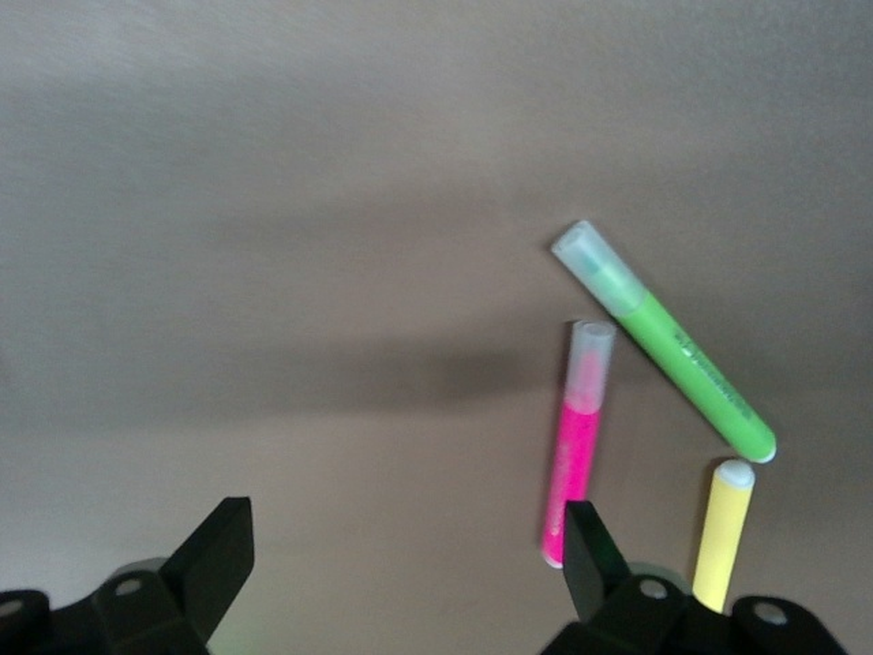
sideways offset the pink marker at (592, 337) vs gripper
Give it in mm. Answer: Just about 70 millimetres right.
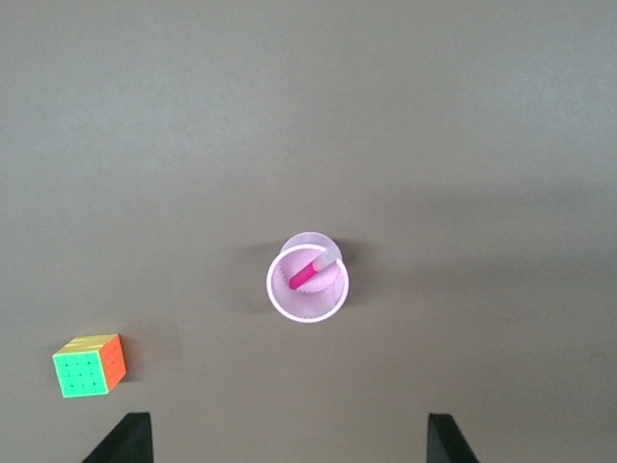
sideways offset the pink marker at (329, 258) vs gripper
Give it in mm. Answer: Just about 20 millimetres right.
